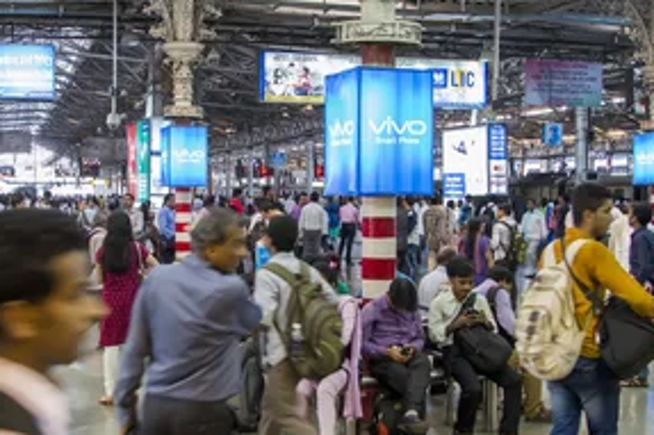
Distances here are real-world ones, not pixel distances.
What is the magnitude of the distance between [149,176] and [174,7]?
542 cm

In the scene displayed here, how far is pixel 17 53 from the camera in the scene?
15.0 metres

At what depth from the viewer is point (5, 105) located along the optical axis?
3556 centimetres

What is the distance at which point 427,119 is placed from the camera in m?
6.69

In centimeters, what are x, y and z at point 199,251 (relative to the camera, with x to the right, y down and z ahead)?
(-52, 14, 356)

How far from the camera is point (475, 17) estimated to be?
1904cm

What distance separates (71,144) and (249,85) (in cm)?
3062

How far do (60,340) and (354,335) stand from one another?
458 centimetres

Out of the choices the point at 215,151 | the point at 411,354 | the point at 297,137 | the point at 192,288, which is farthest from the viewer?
the point at 215,151

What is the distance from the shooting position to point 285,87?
1711 cm

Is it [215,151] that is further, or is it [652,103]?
[215,151]

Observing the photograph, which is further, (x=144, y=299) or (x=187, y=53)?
(x=187, y=53)

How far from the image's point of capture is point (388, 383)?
6.14m

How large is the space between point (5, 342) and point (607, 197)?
366cm

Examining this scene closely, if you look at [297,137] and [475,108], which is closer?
[475,108]

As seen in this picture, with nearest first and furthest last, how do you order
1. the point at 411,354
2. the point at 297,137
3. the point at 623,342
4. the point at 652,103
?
1. the point at 623,342
2. the point at 411,354
3. the point at 652,103
4. the point at 297,137

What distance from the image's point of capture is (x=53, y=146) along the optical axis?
2385 inches

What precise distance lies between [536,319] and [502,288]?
2743 mm

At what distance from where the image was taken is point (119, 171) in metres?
59.1

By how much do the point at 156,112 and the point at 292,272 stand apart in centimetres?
1583

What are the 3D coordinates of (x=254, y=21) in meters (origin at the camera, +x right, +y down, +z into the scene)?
(-1.71, -4.55, 20.38)

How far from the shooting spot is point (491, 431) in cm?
681

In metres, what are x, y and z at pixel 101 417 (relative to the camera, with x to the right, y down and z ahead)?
(-1.80, 1.60, 6.91)
